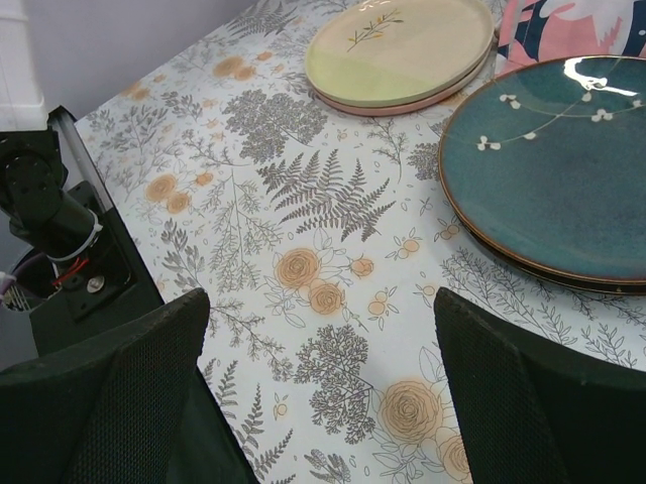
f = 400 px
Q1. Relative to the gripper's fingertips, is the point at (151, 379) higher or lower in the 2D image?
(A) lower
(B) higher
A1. A

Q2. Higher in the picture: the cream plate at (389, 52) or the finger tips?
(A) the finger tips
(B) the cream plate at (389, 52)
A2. B

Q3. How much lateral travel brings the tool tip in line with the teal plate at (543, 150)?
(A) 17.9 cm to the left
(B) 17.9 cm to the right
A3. B

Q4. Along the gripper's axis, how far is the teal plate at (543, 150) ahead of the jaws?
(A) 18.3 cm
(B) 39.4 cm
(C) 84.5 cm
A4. A

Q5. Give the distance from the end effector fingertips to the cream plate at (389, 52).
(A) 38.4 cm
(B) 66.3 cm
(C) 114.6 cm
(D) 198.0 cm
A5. A

